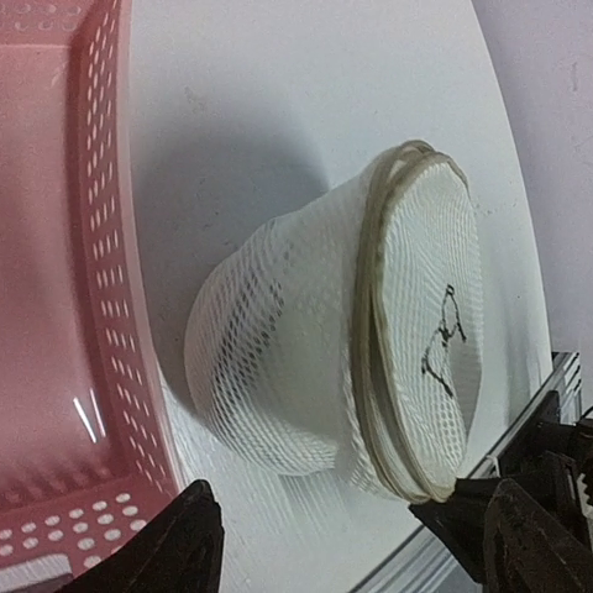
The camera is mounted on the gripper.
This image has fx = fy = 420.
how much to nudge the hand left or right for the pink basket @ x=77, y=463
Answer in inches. Roughly 6.3 inches left for the pink basket @ x=77, y=463.
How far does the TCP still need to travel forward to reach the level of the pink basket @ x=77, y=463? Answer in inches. Looks like 2.6 inches.
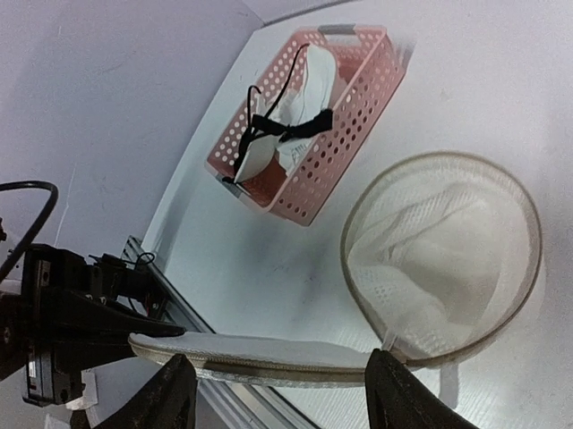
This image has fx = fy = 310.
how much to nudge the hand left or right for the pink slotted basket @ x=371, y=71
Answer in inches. Roughly 4.4 inches right for the pink slotted basket @ x=371, y=71.
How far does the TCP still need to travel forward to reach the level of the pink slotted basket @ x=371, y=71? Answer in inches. Looks like 12.7 inches.
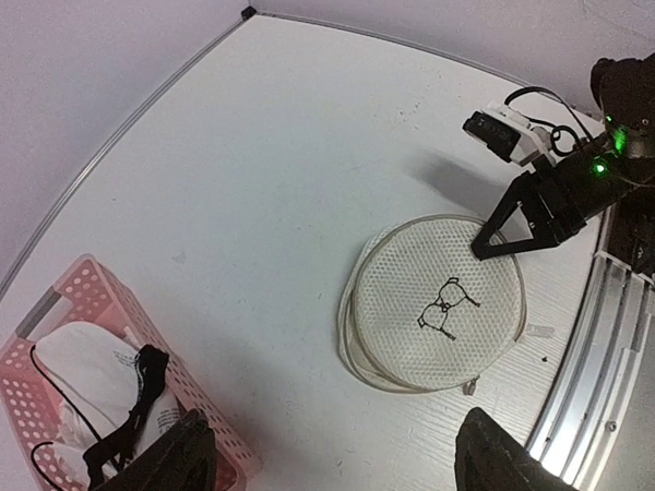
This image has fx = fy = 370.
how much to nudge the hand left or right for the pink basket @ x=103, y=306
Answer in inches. Roughly 11.4 inches left for the pink basket @ x=103, y=306.
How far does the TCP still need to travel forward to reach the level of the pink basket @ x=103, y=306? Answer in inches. Looks like 10.0 inches.
